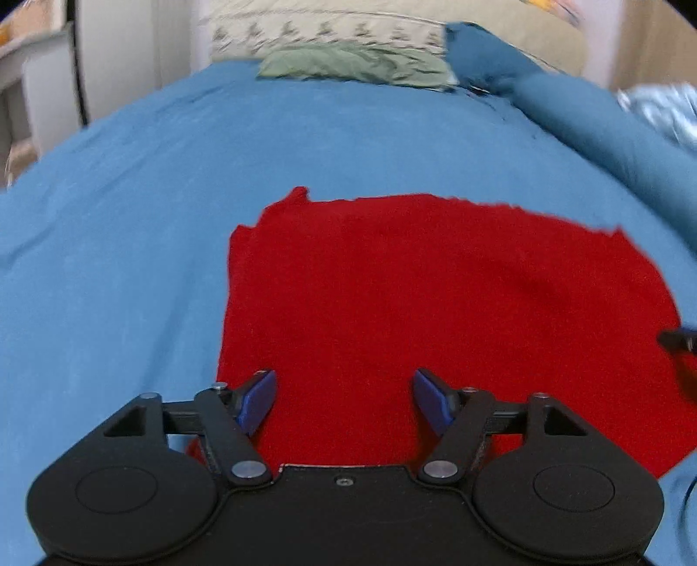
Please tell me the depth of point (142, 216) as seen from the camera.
23.9 cm.
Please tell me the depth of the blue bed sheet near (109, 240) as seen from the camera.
21.4 cm.
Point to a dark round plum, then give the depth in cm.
I can't answer that: there isn't a dark round plum in the photo.
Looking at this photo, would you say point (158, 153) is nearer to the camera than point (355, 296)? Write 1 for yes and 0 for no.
0
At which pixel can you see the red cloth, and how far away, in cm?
(435, 304), 17.7 cm
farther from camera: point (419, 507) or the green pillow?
The green pillow.
